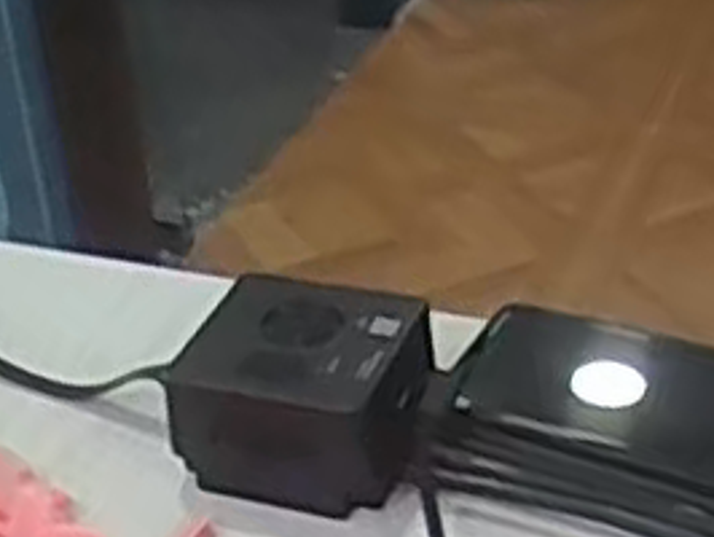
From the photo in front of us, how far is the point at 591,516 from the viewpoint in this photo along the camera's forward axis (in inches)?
20.95

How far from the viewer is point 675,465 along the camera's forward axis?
54.7cm

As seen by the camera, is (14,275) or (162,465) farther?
(14,275)

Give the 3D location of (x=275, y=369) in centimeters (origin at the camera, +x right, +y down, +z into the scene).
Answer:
(-2.8, 3.5, 53.6)

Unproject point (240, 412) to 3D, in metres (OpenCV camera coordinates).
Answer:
(-0.040, 0.050, 0.534)

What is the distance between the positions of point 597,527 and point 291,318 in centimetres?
12.8

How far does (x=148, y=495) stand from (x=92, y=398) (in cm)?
6.9

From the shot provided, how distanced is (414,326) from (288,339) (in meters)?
0.05

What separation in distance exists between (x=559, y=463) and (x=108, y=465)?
16.4 centimetres

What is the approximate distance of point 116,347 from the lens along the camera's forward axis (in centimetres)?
64.1

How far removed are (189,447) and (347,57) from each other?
95.52 inches

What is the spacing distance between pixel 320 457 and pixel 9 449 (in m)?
0.13

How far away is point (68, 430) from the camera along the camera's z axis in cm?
59.3

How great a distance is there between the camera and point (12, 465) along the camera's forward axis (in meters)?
0.56

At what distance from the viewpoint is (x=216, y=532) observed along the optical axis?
0.54 m

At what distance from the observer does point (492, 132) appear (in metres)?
2.66

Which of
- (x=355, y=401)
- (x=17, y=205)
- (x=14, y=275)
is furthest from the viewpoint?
(x=17, y=205)

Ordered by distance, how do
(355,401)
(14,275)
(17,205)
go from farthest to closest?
(17,205) → (14,275) → (355,401)

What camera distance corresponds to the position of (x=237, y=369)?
1.755 feet

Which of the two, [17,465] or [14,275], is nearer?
[17,465]

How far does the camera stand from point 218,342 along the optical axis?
55.0cm

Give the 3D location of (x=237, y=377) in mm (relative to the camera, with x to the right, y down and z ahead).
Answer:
(-41, 37, 532)
